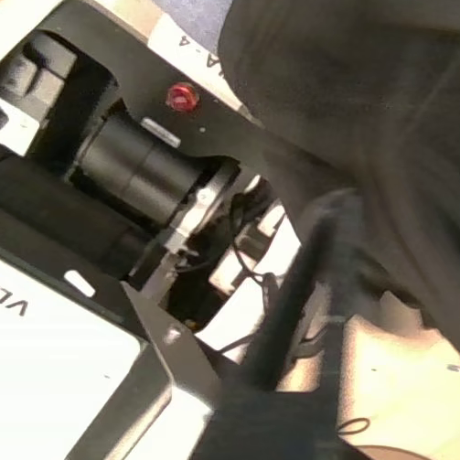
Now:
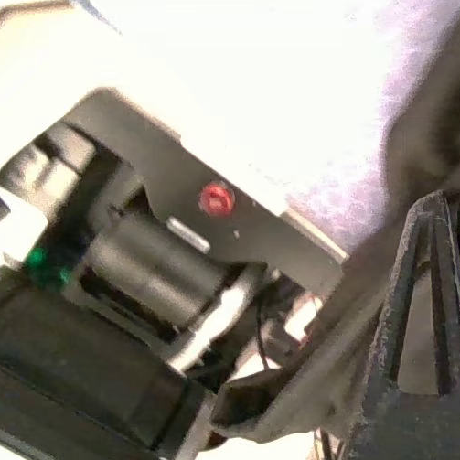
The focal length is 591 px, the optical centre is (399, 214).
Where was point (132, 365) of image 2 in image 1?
[103, 224]
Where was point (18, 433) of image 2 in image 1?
[0, 244]
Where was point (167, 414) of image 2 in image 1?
[133, 260]
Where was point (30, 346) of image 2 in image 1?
[14, 197]
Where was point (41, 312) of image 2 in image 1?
[24, 176]
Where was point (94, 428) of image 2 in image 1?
[64, 252]
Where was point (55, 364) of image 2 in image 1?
[35, 212]
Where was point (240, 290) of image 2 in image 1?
[213, 188]
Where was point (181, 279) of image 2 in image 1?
[159, 177]
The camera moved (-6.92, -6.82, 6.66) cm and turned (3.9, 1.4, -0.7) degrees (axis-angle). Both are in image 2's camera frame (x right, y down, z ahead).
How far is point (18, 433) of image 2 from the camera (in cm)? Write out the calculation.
In image 1: (0, 244)
Lens distortion: small
Corrected for the turn = (0, 244) rotated by (-3.9, -1.4, 0.7) degrees = (-24, 280)
Disparity in y = 280 − 433 = -153 px
Pixels from centre = 280 − 214 = 66 px
Depth = (focal length × move down − pixels from centre × move ahead) ÷ disparity = (591 × (-6.82) − 66 × 6.66) ÷ (-153) = (-4030.62 − 439.56) ÷ (-153) = -4470.18 ÷ (-153) = 29.2 cm
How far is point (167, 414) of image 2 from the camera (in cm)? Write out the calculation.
In image 1: (133, 260)
Lens distortion: small
Corrected for the turn = (133, 260) rotated by (-3.9, -1.4, 0.7) degrees = (113, 298)
Disparity in y = 298 − 414 = -116 px
Pixels from centre = 298 − 214 = 84 px
Depth = (focal length × move down − pixels from centre × move ahead) ÷ disparity = (591 × (-6.82) − 84 × 6.66) ÷ (-116) = (-4030.62 − 559.44) ÷ (-116) = -4590.06 ÷ (-116) = 39.6 cm
